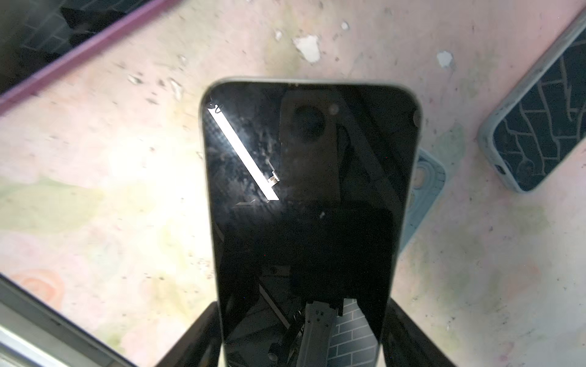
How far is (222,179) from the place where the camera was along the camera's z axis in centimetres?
6.8

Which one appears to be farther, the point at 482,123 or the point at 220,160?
the point at 482,123

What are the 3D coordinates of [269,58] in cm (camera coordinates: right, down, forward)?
(-1.7, -7.3, 12.2)

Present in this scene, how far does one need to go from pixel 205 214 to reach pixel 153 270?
0.171 feet

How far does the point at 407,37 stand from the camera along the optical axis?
13.3 cm

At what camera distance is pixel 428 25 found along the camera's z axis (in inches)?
5.24

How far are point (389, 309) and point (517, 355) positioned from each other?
1.033 feet

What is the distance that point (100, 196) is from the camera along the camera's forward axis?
124 mm

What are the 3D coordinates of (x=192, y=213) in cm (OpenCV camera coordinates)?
(-6.9, 1.3, 13.6)

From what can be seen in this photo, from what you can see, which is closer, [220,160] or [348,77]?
[220,160]

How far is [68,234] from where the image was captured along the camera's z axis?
0.126 metres

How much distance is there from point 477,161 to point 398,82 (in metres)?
0.093

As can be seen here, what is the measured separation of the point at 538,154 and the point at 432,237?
101mm

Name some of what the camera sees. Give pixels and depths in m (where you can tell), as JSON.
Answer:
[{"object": "table", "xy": [127, 158], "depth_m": 0.121}, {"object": "pale blue case", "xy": [426, 191], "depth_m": 0.164}, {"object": "phone", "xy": [304, 206]}]

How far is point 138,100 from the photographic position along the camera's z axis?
115mm

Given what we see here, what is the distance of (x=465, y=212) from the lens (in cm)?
17.7

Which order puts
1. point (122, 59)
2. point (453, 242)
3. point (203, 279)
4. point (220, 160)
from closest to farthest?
point (220, 160) → point (122, 59) → point (203, 279) → point (453, 242)

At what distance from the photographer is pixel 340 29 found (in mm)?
125
